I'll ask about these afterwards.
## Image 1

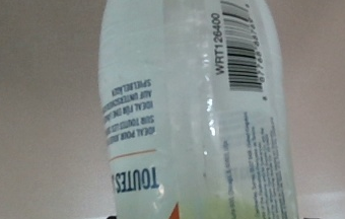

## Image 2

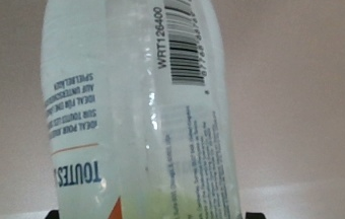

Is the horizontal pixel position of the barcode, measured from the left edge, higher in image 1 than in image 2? yes
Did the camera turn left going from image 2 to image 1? yes
